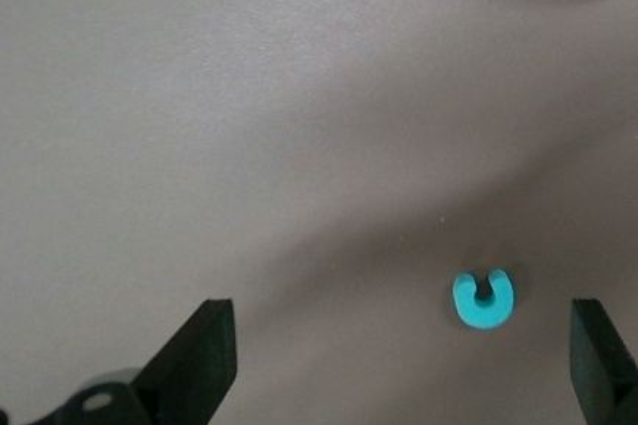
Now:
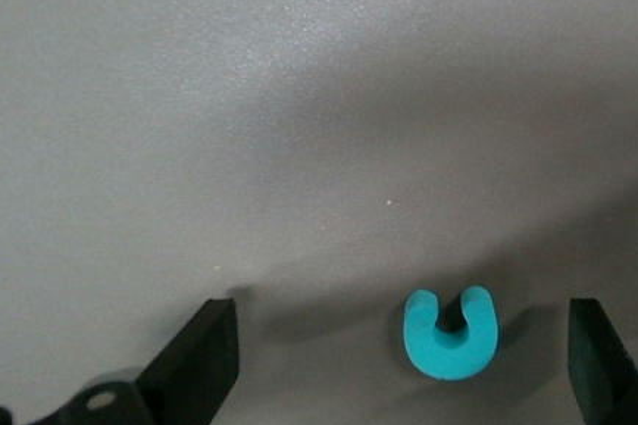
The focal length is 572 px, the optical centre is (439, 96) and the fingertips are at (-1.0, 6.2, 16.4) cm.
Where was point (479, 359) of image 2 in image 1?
[502, 315]
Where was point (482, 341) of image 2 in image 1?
[504, 303]
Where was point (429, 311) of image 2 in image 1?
[471, 287]
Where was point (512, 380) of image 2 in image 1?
[525, 326]
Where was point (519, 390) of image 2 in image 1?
[527, 333]
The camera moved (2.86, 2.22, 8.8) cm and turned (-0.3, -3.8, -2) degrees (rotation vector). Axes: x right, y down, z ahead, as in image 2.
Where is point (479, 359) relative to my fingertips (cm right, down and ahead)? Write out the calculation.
Match in image 1: (502, 315)
Lens distortion: small
With the camera's turn undone = (502, 315) rotated by (0.3, 3.8, 2) degrees = (533, 316)
Shift in x = 533 − 479 = 54 px
Pixels from centre = 533 − 439 = 94 px
Depth = (focal length × move right − pixels from centre × move ahead) / shift = (572 × 2.86 − 94 × 8.8) / 54 = (1635.92 − 827.2) / 54 = 808.72 / 54 = 15.0 cm
Right of the camera = (x − centre x) × depth / focal length = (479 − 439) × 15.0 / 572 = 1.0 cm
Down from the camera = (y − centre y) × depth / focal length = (359 − 96) × 15.0 / 572 = 6.9 cm
From the fingertips = (right, down, depth) − fingertips = (1.0, 6.9, 15.0) − (-1.0, 6.2, 16.4) = (2.0, 0.7, -1.4) cm
Would the fingertips close on that exact spot? maybe
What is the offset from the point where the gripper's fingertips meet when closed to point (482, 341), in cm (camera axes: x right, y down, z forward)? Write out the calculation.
Match in image 1: (504, 303)
Lens distortion: small
With the camera's turn undone = (504, 303) rotated by (0.3, 3.8, 2) degrees = (535, 304)
Shift in x = 535 − 482 = 53 px
Pixels from centre = 535 − 439 = 96 px
Depth = (focal length × move right − pixels from centre × move ahead) / shift = (572 × 2.86 − 96 × 8.8) / 53 = (1635.92 − 844.8) / 53 = 791.12 / 53 = 14.9 cm
Right of the camera = (x − centre x) × depth / focal length = (482 − 439) × 14.9 / 572 = 1.1 cm
Down from the camera = (y − centre y) × depth / focal length = (341 − 96) × 14.9 / 572 = 6.4 cm
From the fingertips = (right, down, depth) − fingertips = (1.1, 6.4, 14.9) − (-1.0, 6.2, 16.4) = (2.1, 0.2, -1.5) cm
Would the fingertips close on that exact spot? maybe
